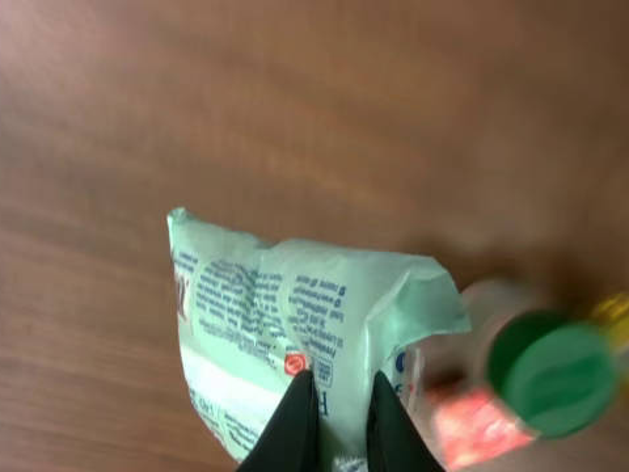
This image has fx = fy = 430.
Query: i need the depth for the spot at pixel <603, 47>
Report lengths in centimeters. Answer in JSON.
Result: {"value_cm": 25.3}
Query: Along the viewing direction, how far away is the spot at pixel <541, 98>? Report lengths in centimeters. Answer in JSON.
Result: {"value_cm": 25.7}
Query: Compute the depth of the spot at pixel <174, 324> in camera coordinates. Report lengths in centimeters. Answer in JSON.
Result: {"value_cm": 27.0}
